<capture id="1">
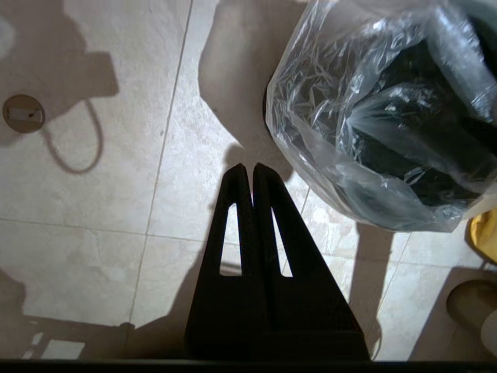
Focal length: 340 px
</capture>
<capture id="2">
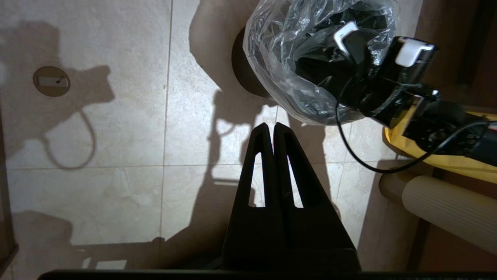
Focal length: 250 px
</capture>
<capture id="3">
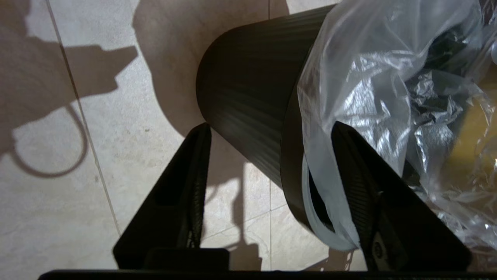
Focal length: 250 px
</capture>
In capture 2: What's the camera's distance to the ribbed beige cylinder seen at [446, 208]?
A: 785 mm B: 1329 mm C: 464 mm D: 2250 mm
A
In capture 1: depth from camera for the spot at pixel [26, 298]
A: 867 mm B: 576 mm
B
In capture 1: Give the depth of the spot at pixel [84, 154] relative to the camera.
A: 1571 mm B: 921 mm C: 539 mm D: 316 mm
C
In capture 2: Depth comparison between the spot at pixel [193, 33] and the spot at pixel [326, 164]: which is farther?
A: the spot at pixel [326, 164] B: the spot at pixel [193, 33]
A
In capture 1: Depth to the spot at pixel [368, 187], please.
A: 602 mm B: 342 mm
B
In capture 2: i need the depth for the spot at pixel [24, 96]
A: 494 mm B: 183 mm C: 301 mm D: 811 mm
A
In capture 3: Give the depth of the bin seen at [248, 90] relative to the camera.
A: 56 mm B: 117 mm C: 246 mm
C
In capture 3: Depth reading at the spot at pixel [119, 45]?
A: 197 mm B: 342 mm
B
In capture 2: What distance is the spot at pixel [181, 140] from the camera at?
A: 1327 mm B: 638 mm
B
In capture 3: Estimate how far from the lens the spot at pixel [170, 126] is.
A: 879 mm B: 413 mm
B
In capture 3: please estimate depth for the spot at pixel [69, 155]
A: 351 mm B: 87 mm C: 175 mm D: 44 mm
A
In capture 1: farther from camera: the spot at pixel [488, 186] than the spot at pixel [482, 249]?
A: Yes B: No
B
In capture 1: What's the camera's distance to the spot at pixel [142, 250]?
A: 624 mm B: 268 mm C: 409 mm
A
